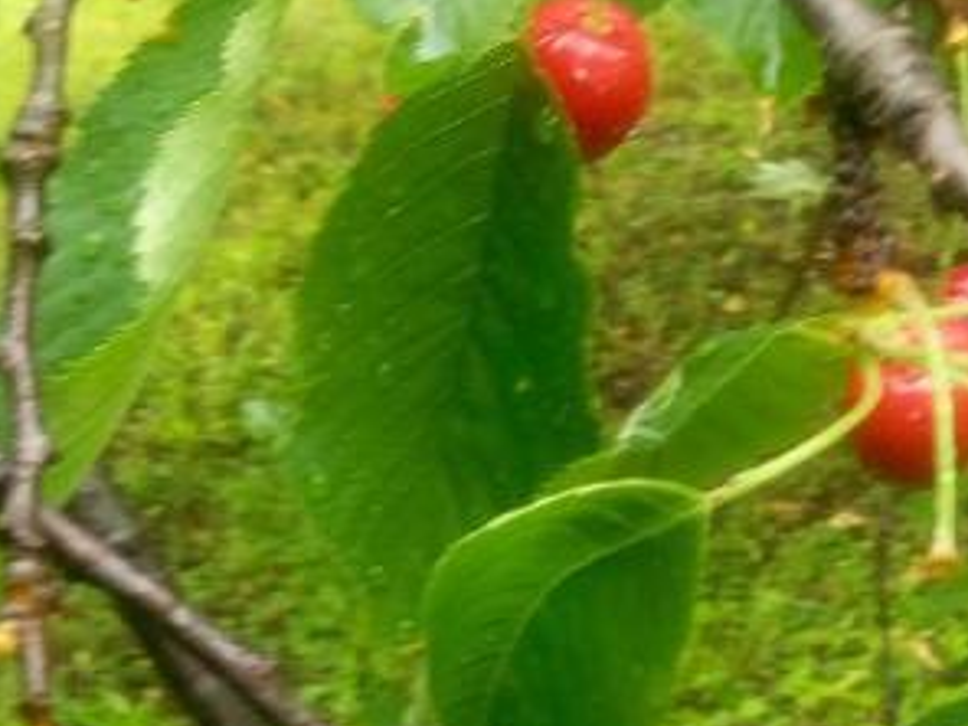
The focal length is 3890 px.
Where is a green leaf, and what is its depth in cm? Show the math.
Pixel: (443, 328)
Endpoints: (384, 616), (501, 53)
Size in pixels = sqrt((501 - 384)**2 + (616 - 53)**2) = 575 px
Actual size ~ 7.5 cm
Distance = focal length * actual size / size in pixels = 3890 * 7.5 / 575 = 50.7 cm
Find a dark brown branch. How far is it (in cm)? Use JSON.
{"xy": [17, 315], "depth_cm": 43.8}
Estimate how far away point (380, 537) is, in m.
0.52
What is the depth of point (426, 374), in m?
0.51
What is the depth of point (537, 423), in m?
0.51
